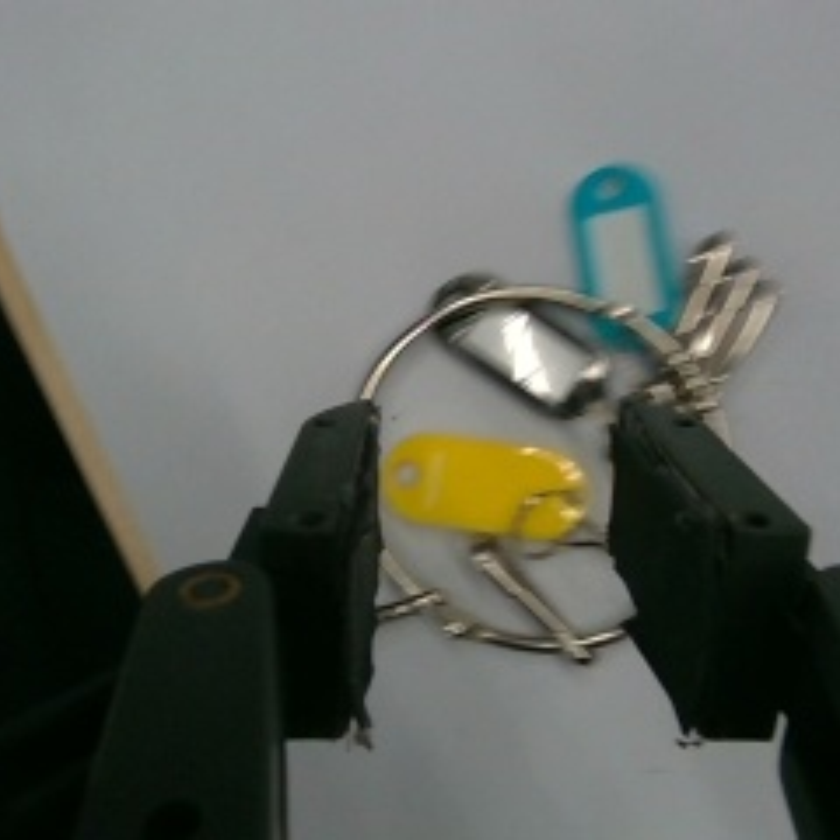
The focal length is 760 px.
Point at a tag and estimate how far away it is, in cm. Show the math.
Position in the image: (474, 484)
Endpoints: (477, 533), (490, 443)
Apparent size = √((490 − 477)² + (533 − 443)²) = 91 px
Physical size ≈ 2.1 cm
Distance from the camera = focal length × physical size ÷ apparent size = 760 × 2.1 ÷ 91 = 17.5 cm
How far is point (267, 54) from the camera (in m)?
0.207
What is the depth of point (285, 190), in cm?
20.0
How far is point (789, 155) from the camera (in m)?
0.199
